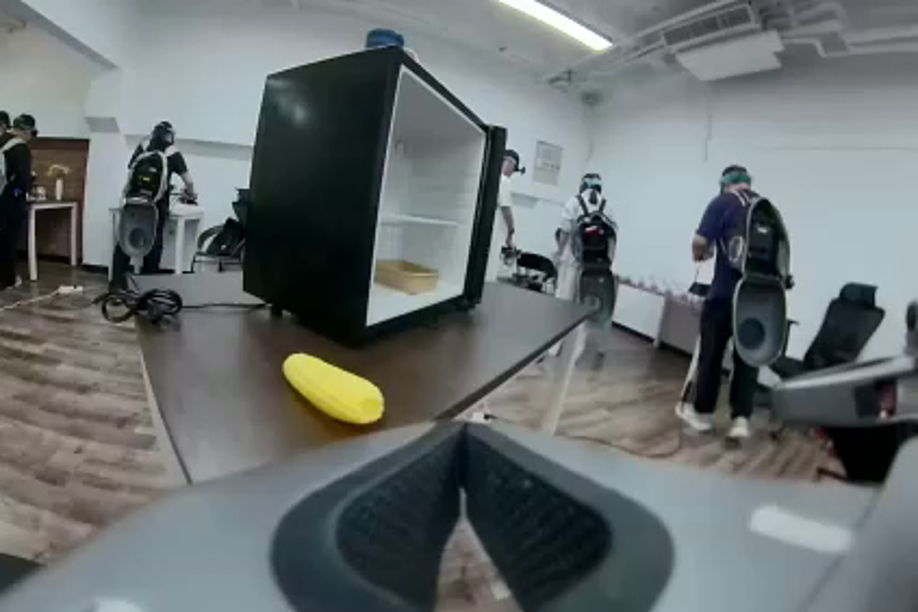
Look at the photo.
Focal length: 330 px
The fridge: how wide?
~23.3 in.
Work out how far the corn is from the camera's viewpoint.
~13.3 in.
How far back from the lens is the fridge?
~19.2 in.
